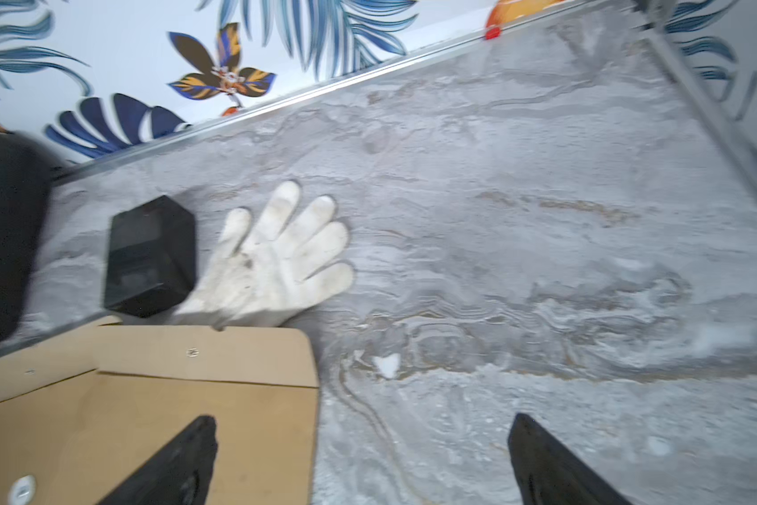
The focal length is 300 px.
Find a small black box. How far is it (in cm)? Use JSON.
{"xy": [150, 280], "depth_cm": 28.5}
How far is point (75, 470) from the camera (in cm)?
27.9
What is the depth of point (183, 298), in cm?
31.2
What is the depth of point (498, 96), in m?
0.32
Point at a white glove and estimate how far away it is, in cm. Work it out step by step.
Location: (260, 283)
Opposite edges: (177, 309), (340, 222)
Size in the image = √((340 − 177)² + (309 − 222)²) = 185 px
Actual size ≈ 19.2 cm
Distance from the camera = focal length × actual size ÷ size in the image = 300 × 19.2 ÷ 185 = 31.1 cm
